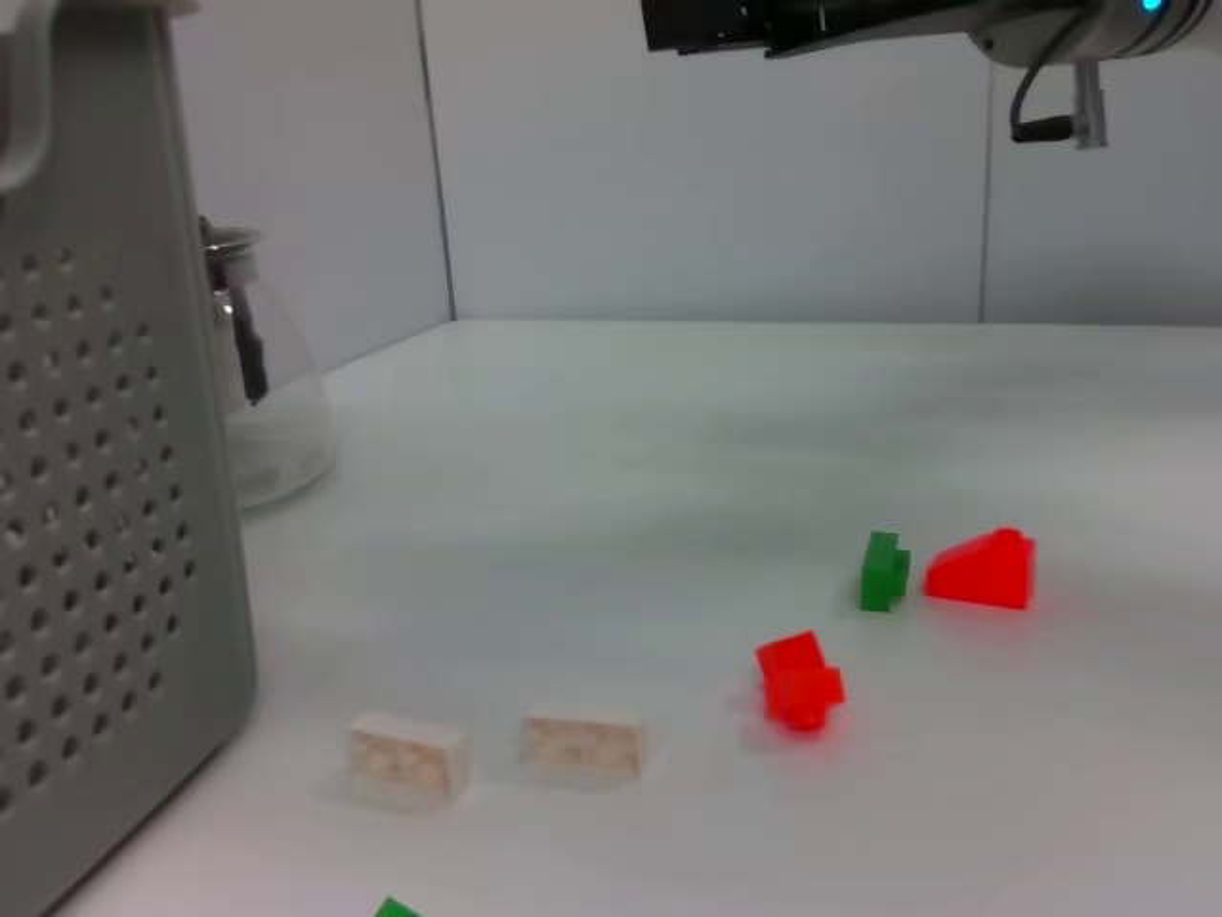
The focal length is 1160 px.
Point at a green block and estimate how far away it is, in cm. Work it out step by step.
Location: (884, 568)
Edges: (861, 569), (907, 574)
Size in the image = sqrt((907 - 861)^2 + (574 - 569)^2) = 46 px
Actual size ≈ 1.5 cm
Distance from the camera = focal length * actual size / size in the image = 1160 * 1.5 / 46 = 37.8 cm
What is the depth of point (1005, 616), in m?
0.373
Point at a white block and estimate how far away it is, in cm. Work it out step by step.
Location: (396, 753)
Edges: (351, 742), (470, 766)
Size in the image = sqrt((470 - 351)^2 + (766 - 742)^2) = 121 px
Actual size ≈ 3.3 cm
Distance from the camera = focal length * actual size / size in the image = 1160 * 3.3 / 121 = 31.6 cm
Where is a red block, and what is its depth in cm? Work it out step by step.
Location: (986, 572)
Edges: (976, 603), (986, 535)
Size in the image = sqrt((986 - 976)^2 + (603 - 535)^2) = 69 px
Actual size ≈ 2.2 cm
Distance from the camera = focal length * actual size / size in the image = 1160 * 2.2 / 69 = 37.0 cm
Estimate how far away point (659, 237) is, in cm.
83.0
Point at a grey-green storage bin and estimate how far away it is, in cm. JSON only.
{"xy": [125, 619], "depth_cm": 26.9}
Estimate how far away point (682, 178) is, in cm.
81.2
